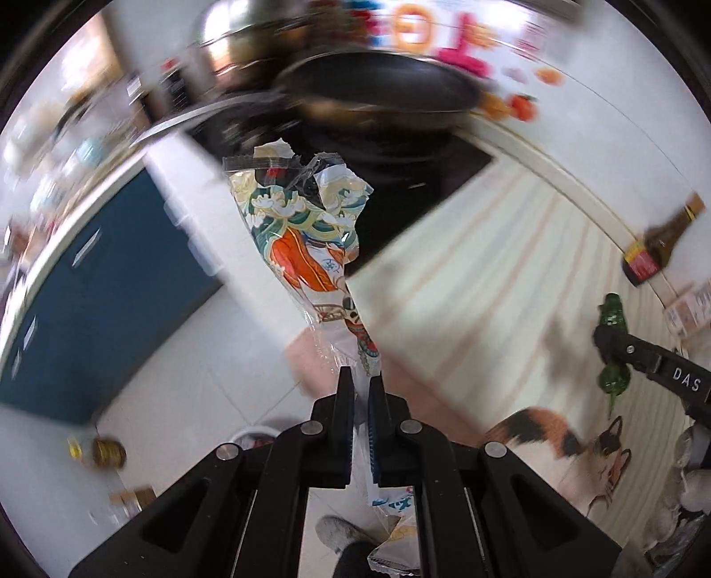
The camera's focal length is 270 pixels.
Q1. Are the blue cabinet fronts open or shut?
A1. Shut.

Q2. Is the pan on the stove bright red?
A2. No, it's dark.

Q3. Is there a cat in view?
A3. Yes, on the counter.

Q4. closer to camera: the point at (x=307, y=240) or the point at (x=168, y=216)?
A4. point at (x=307, y=240)

